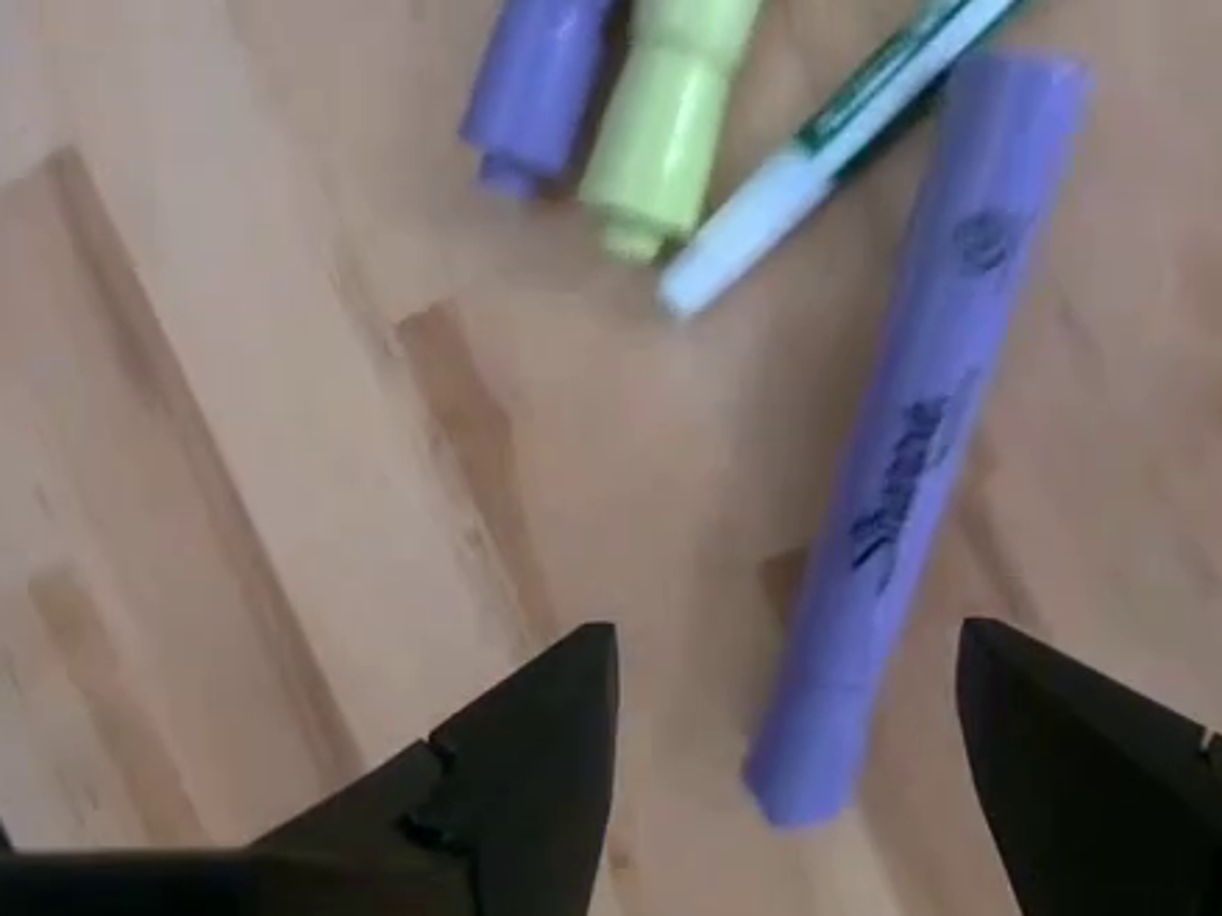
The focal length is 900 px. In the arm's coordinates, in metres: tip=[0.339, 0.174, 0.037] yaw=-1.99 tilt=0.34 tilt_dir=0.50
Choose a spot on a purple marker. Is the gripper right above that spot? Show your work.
Purple marker: pixel (1014, 101)
Where the gripper would land: (833, 595)
Gap right in the image ≈ 0.022 m
Gap up in the image ≈ 0.070 m
Image right, in the arm's axes = (cos(yaw), sin(yaw)) = (cos(-1.99), sin(-1.99)) = (-0.407, -0.913)
Image up, in the arm's axes = (-sin(yaw), cos(yaw)) = (0.913, -0.407)
Move = gap right * image right + gap up * image up = 0.022 * (-0.407, -0.913) + 0.070 * (0.913, -0.407) = (0.055, -0.049) m
New position = tip + move = (0.339, 0.174) + (0.055, -0.049) = (0.394, 0.125) m
Distance to move = sqrt(0.055^2 + (-0.049)^2) = 0.074 m
Lined up (within 0.02 m)? 0.074 >= 0.02, so no
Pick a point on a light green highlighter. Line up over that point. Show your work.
Light green highlighter: pixel (644, 185)
Where the gripper would land: (833, 595)
Gap right in the image ≈ -0.029 m
Gap up in the image ≈ 0.060 m
Image right, in the arm's axes = (cos(yaw), sin(yaw)) = (cos(-1.99), sin(-1.99)) = (-0.407, -0.913)
Image up, in the arm's axes = (-sin(yaw), cos(yaw)) = (0.913, -0.407)
Move = gap right * image right + gap up * image up = -0.029 * (-0.407, -0.913) + 0.060 * (0.913, -0.407) = (0.067, 0.002) m
New position = tip + move = (0.339, 0.174) + (0.067, 0.002) = (0.406, 0.176) m
Distance to move = sqrt(0.067^2 + 0.002^2) = 0.067 m
Lined up before the move (within 0.02 m)? 0.067 >= 0.02, so no
